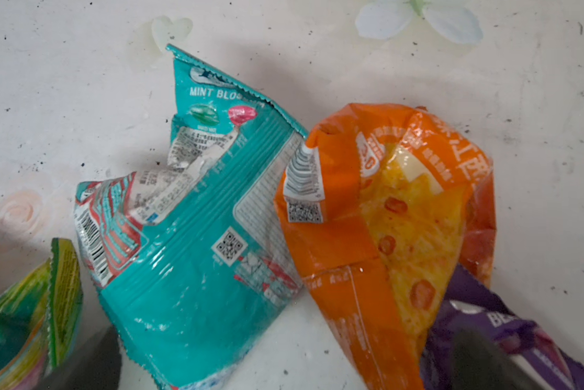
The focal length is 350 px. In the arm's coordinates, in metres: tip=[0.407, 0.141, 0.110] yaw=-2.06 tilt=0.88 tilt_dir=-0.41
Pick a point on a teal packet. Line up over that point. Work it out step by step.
Teal packet: at (181, 238)
Spot straight below the gripper: (301, 331)
Offset right in the image ~ -0.047 m
Offset up in the image ~ 0.036 m
Image right, in the arm's axes = (cos(yaw), sin(yaw)) = (cos(-2.06), sin(-2.06)) = (-0.470, -0.883)
Image up, in the arm's axes = (-sin(yaw), cos(yaw)) = (0.883, -0.470)
Move = offset right * image right + offset up * image up = -0.047 * (-0.470, -0.883) + 0.036 * (0.883, -0.470) = (0.054, 0.025) m
New position = tip + move = (0.407, 0.141) + (0.054, 0.025) = (0.461, 0.166) m
Length of the move = sqrt(0.054**2 + 0.025**2) = 0.060 m
Lined up before moving (within 0.02 m)? 0.060 >= 0.02, so no
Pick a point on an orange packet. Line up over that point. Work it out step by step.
Orange packet: at (384, 201)
Spot straight below the gripper: (301, 331)
Offset right in the image ~ 0.040 m
Offset up in the image ~ 0.050 m
Image right, in the arm's axes = (cos(yaw), sin(yaw)) = (cos(-2.06), sin(-2.06)) = (-0.470, -0.883)
Image up, in the arm's axes = (-sin(yaw), cos(yaw)) = (0.883, -0.470)
Move = offset right * image right + offset up * image up = 0.040 * (-0.470, -0.883) + 0.050 * (0.883, -0.470) = (0.025, -0.059) m
New position = tip + move = (0.407, 0.141) + (0.025, -0.059) = (0.432, 0.082) m
Length of the move = sqrt(0.025**2 + (-0.059)**2) = 0.064 m
Lined up before moving (within 0.02 m)? 0.064 >= 0.02, so no
